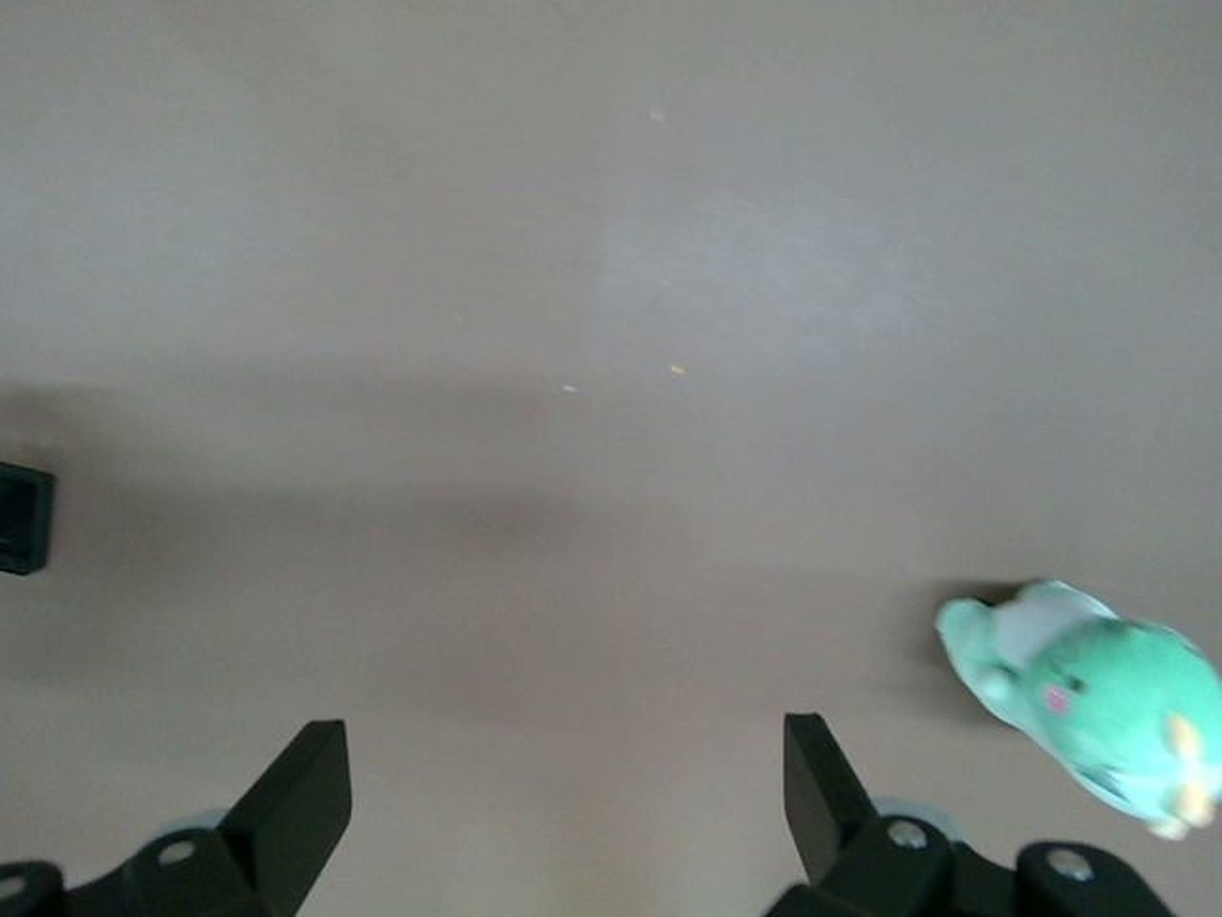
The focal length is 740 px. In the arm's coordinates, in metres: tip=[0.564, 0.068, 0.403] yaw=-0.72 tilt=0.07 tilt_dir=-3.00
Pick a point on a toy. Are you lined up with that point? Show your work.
Toy: pixel (1114, 696)
Where the gripper would land: (620, 450)
Error right in the picture ≈ 0.280 m
Error up in the picture ≈ -0.114 m
Picture right, in the arm's axes = (cos(yaw), sin(yaw)) = (cos(-0.72), sin(-0.72)) = (0.752, -0.659)
Picture up, in the arm's axes = (-sin(yaw), cos(yaw)) = (0.659, 0.752)
Move = error right × picture right + error up × picture up = 0.280 × (0.752, -0.659) + (-0.114) × (0.659, 0.752) = (0.135, -0.270) m
New position = tip + move = (0.564, 0.068) + (0.135, -0.270) = (0.699, -0.202) m
Distance to move = √(0.135² + (-0.270)²) = 0.302 m
Lined up (within 0.02 m)? 0.302 ≥ 0.02, so no
